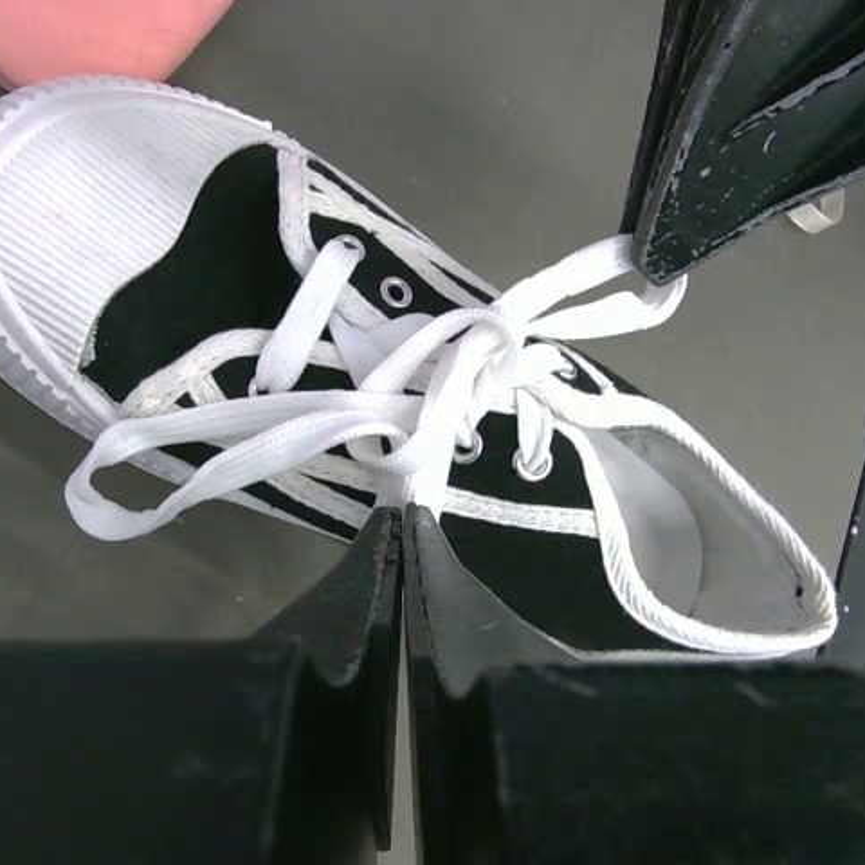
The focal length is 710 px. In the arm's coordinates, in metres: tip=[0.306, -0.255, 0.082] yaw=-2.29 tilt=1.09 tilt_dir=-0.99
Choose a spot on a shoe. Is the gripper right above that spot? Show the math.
Shoe: pixel (164, 271)
Going straight down, the gripper lands at: (303, 530)
Gap right in the image ≈ -0.048 m
Gap up in the image ≈ 0.056 m
Image right, in the arm's axes = (cos(yaw), sin(yaw)) = (cos(-2.29), sin(-2.29)) = (-0.659, -0.752)
Image up, in the arm's axes = (-sin(yaw), cos(yaw)) = (0.752, -0.659)
Move = gap right × image right + gap up × image up = -0.048 × (-0.659, -0.752) + 0.056 × (0.752, -0.659) = (0.074, -0.001) m
Target = tip + move = (0.306, -0.255) + (0.074, -0.001) = (0.380, -0.256) m
Distance to move = √(0.074² + (-0.001)²) = 0.074 m
Lined up (within 0.02 m)? 0.074 ≥ 0.02, so no
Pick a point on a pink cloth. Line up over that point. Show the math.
Pink cloth: pixel (17, 40)
Going straight down, the gripper lands at: (303, 530)
Gap right in the image ≈ -0.084 m
Gap up in the image ≈ 0.118 m
Image right, in the arm's axes = (cos(yaw), sin(yaw)) = (cos(-2.29), sin(-2.29)) = (-0.659, -0.752)
Image up, in the arm's axes = (-sin(yaw), cos(yaw)) = (0.752, -0.659)
Move = gap right × image right + gap up × image up = -0.084 × (-0.659, -0.752) + 0.118 × (0.752, -0.659) = (0.144, -0.015) m
Target = tip + move = (0.306, -0.255) + (0.144, -0.015) = (0.450, -0.270) m
Distance to move = √(0.144² + (-0.015)²) = 0.145 m
Lined up to begin with (within 0.02 m)? 0.145 ≥ 0.02, so no
